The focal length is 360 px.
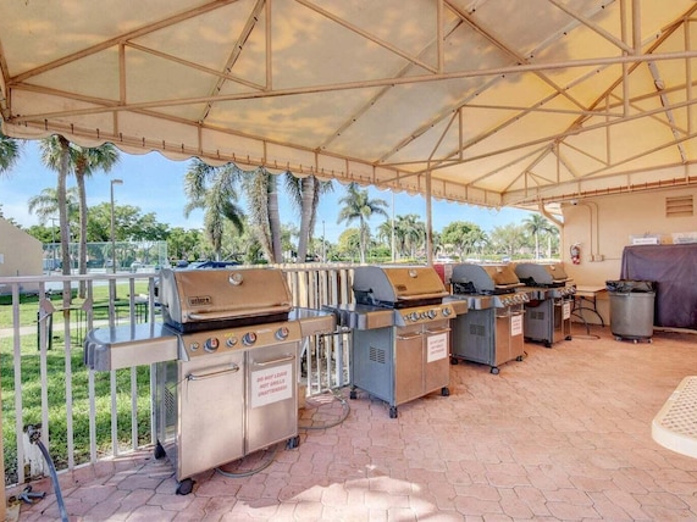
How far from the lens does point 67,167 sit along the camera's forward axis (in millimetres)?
12353

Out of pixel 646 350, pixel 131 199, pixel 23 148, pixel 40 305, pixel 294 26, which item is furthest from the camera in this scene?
pixel 131 199

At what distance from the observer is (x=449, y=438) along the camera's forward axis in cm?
277

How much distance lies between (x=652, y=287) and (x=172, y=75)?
23.0 ft

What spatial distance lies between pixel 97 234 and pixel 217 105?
119 ft

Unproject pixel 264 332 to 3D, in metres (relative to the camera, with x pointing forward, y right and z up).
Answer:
(2.21, -0.52, -0.44)

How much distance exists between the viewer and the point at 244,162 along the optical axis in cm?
391

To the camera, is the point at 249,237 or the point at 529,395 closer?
the point at 529,395

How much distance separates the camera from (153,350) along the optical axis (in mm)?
1898

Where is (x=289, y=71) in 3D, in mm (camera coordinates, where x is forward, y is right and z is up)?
(3218, -524, 1688)

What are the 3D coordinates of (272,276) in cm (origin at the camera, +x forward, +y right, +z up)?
(244, -51, -10)

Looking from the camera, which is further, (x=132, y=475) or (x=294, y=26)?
(x=294, y=26)

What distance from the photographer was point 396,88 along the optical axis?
3715mm

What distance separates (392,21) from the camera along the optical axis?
301cm

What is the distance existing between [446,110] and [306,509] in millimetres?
4195

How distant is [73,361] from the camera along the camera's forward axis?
6278mm

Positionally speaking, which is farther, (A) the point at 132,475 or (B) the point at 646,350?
(B) the point at 646,350

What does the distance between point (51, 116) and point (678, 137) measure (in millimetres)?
7363

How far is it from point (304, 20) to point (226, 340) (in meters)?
2.44

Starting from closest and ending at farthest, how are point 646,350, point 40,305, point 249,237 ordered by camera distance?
point 40,305
point 646,350
point 249,237

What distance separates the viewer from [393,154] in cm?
500

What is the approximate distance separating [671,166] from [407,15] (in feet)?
18.1

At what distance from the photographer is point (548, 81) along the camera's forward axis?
411 centimetres
